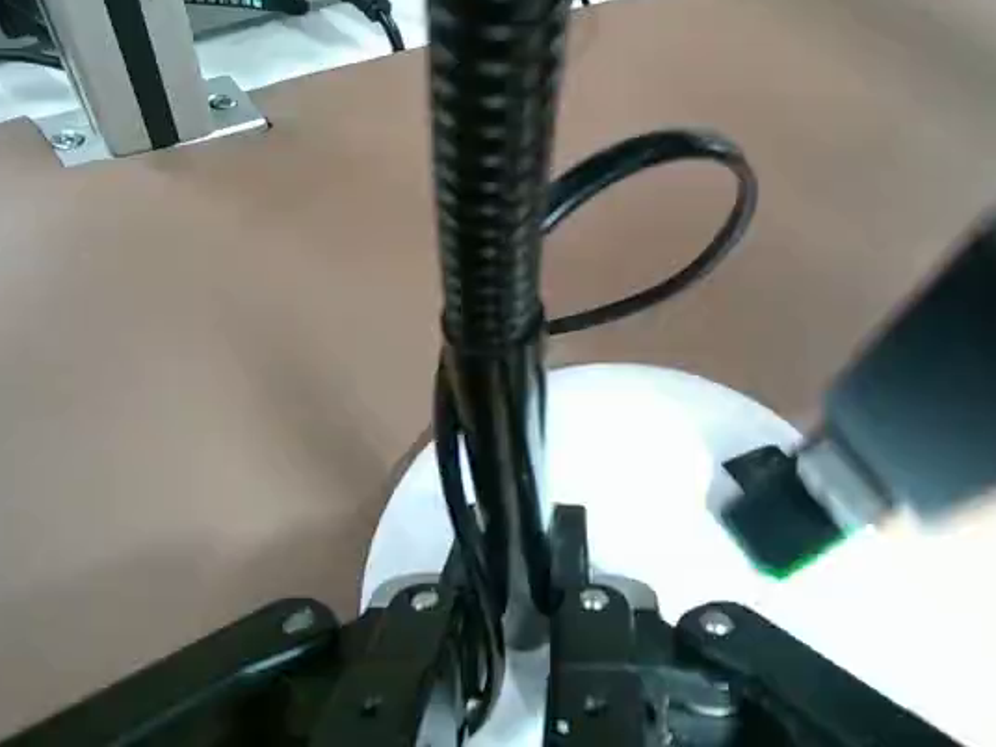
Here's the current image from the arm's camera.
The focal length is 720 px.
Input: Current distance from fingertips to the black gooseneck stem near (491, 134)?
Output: Distance is 4.7 inches.
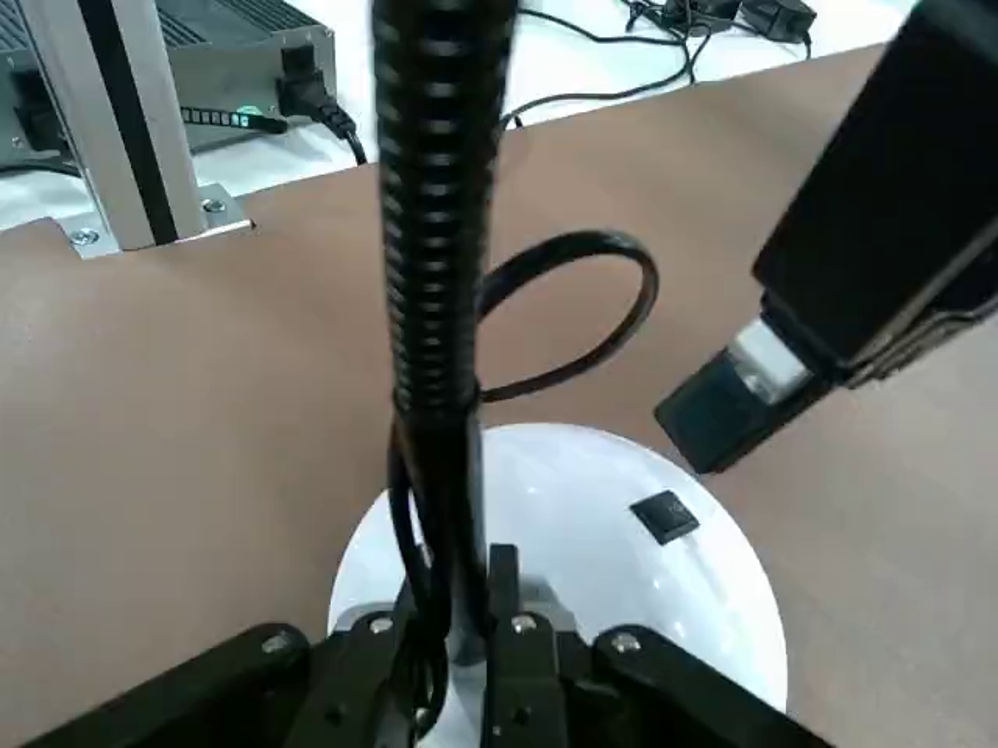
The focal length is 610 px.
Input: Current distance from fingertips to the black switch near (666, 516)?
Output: Distance is 3.2 inches.
